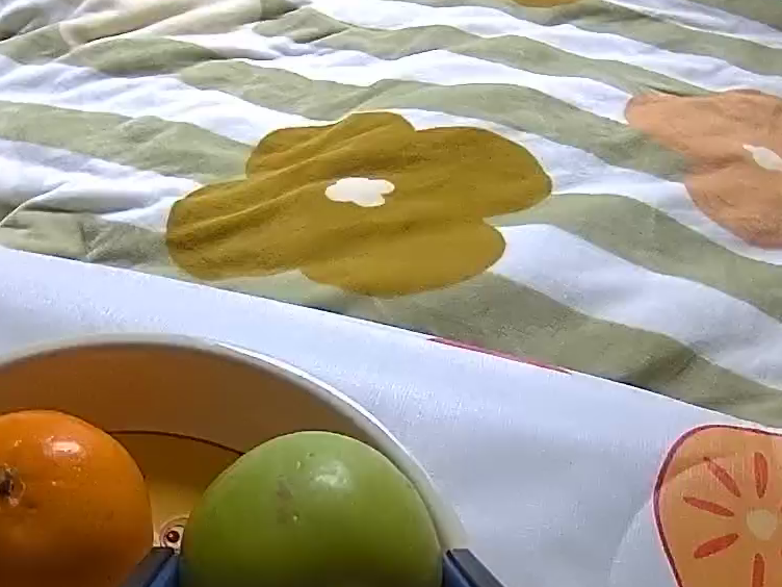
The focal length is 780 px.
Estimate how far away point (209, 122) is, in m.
0.69
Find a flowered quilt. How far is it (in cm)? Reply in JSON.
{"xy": [544, 147], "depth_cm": 63.3}
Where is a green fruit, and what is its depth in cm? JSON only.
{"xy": [313, 560], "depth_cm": 12.2}
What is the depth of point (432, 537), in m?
0.13
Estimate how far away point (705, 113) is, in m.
0.68
